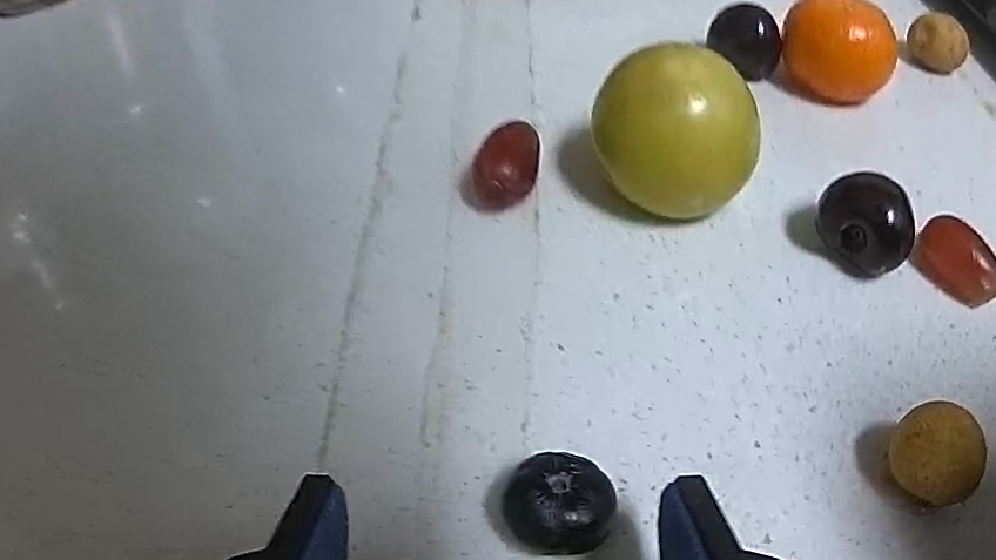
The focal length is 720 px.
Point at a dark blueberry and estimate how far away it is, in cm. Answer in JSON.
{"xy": [558, 501], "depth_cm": 13.3}
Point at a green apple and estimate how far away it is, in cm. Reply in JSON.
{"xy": [675, 120], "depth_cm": 17.4}
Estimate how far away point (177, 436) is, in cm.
16.1
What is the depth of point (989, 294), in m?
0.168
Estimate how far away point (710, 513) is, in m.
0.100
